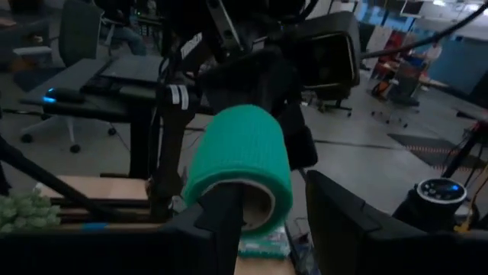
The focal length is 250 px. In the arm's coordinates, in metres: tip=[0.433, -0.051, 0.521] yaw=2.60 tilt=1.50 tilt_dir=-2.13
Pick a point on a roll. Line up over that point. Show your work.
Roll: at (240, 165)
Going straight down, the gripper lands at: (270, 180)
Error right in the picture ~ -0.015 m
Error up in the picture ~ -0.012 m (as if seen from straight overhead; perspective puts the point's pixel above the landing spot)
Picture right, in the arm's axes = (cos(yaw), sin(yaw)) = (cos(2.60), sin(2.60)) = (-0.857, 0.516)
Picture up, in the arm's axes = (-sin(yaw), cos(yaw)) = (-0.516, -0.857)
Move = error right * picture right + error up * picture up = -0.015 * (-0.857, 0.516) + (-0.012) * (-0.516, -0.857) = (0.019, 0.003) m
Goal = tip + move = (0.433, -0.051) + (0.019, 0.003) = (0.452, -0.048) m
Distance to move = sqrt(0.019**2 + 0.003**2) = 0.019 m
Already lined up (within 0.02 m)? 0.019 < 0.02, so yes
